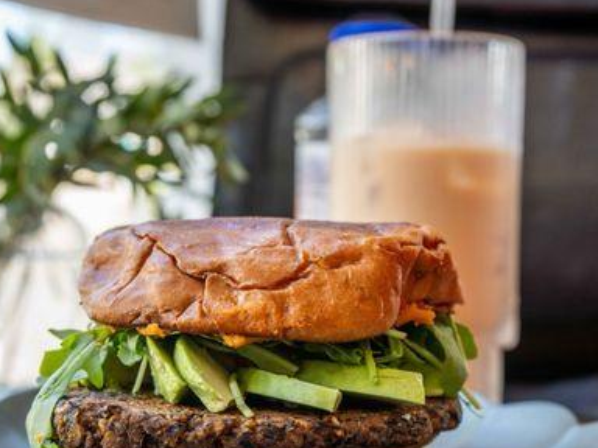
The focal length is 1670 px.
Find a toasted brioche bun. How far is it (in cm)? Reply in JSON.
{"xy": [267, 277], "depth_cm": 46.1}
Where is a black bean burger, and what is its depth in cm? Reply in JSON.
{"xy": [254, 364], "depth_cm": 47.3}
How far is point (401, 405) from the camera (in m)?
0.478
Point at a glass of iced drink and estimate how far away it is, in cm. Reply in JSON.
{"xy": [439, 162], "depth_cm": 70.9}
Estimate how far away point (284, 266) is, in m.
0.463
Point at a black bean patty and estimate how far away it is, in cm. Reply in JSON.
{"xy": [237, 430], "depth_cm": 45.1}
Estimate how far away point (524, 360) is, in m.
0.817
